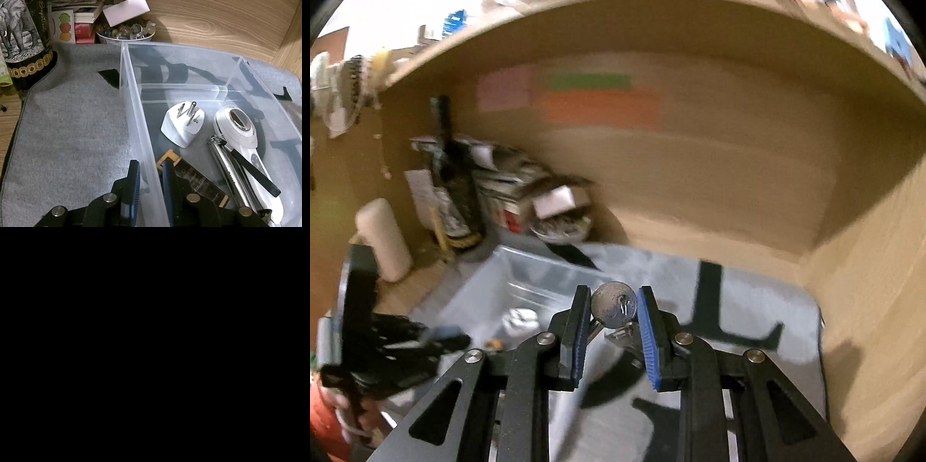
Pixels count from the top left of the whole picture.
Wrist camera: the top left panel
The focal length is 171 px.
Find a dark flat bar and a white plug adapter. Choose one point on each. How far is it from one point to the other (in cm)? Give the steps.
Dark flat bar: pixel (196, 184), depth ≈ 13.9 cm
White plug adapter: pixel (181, 126), depth ≈ 15.7 cm
Offset in the image plane ≈ 5.2 cm
Depth offset = 15.7 - 13.9 = 1.8 cm
Distance = √(offset in the image plane² + depth offset²) = √(5.2² + 1.8²) = 5.5 cm
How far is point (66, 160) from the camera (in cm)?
14.8
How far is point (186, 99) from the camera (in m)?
0.225
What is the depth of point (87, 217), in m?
0.060
